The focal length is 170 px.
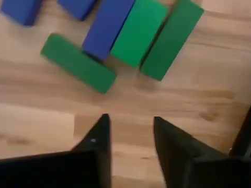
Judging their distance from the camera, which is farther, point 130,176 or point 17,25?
point 130,176

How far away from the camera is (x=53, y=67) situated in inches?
7.29

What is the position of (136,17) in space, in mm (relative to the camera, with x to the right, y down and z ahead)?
(10, -69, 152)

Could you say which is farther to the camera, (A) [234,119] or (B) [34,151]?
(B) [34,151]

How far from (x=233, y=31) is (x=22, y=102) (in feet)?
0.801

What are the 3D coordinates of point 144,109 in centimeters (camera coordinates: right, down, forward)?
(2.3, 1.8, 20.2)

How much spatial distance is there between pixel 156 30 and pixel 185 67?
0.179 ft

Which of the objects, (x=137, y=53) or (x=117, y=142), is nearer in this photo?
(x=137, y=53)

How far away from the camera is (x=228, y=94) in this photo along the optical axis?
0.194 metres

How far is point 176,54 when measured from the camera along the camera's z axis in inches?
6.45

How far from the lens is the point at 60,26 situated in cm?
17.0

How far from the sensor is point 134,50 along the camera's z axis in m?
0.162

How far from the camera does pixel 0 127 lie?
21.3 centimetres

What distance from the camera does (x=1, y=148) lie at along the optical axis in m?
0.224

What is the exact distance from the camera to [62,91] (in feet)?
0.639

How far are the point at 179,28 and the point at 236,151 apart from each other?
0.562 feet

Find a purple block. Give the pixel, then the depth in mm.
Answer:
(106,26), 155 mm

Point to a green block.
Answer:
[79,62]

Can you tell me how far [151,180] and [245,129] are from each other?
0.141 metres
